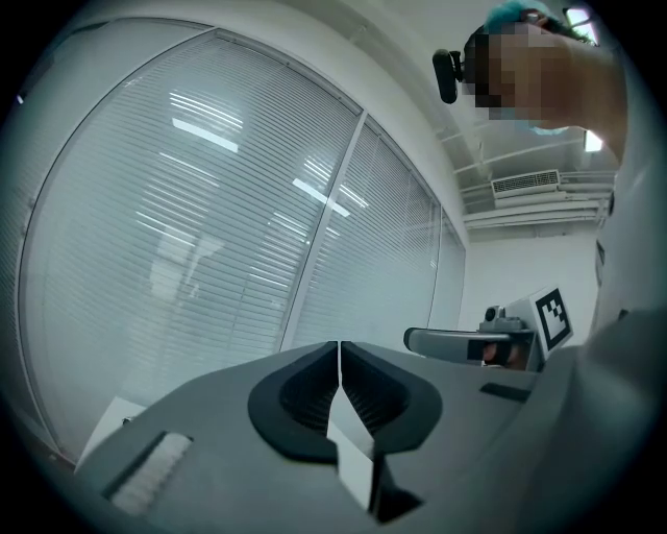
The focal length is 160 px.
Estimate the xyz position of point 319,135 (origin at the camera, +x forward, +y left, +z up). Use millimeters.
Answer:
(577, 67, 582)

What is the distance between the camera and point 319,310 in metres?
0.58

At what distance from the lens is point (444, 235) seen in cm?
130.8

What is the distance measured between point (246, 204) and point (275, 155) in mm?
219

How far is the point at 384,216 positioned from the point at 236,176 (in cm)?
69.6

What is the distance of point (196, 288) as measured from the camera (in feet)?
1.16

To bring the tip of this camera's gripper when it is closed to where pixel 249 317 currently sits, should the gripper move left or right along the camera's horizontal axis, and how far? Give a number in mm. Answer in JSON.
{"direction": "left", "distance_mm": 271}

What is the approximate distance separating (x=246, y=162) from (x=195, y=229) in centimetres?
27.1

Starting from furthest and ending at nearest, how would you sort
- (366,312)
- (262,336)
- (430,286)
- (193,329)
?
(430,286) → (366,312) → (262,336) → (193,329)

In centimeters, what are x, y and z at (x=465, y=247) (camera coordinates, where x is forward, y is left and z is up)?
(175.4, -176.0, 24.9)

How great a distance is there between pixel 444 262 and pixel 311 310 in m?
1.32

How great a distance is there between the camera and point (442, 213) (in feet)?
4.20

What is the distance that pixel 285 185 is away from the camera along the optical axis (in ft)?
1.65

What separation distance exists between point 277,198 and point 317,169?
22.0cm

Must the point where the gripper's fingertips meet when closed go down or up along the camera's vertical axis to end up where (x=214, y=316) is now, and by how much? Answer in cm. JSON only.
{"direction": "down", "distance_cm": 9.3}

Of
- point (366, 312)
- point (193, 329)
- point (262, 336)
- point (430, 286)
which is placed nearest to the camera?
point (193, 329)

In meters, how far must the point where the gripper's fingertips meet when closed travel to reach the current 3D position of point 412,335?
0.07

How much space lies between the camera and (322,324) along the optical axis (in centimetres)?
58.7

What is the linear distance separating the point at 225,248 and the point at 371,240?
0.60m

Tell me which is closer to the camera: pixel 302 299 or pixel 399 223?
pixel 302 299

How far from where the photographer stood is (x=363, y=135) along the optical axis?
73.9 cm

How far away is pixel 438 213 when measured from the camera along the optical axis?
123.9 cm

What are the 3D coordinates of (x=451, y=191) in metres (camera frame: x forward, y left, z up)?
(1.511, -1.393, 0.890)

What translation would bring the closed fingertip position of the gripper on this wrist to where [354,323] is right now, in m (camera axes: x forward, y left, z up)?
(0.568, -0.083, -0.206)

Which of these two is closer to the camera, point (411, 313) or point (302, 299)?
point (302, 299)

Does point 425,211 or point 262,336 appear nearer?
point 262,336

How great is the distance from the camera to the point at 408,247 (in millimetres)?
925
